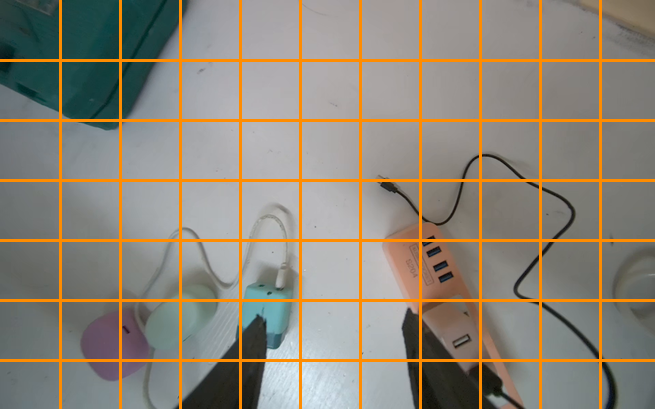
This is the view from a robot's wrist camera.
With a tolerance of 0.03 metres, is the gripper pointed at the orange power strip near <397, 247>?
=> no
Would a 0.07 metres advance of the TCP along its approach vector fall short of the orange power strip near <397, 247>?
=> yes
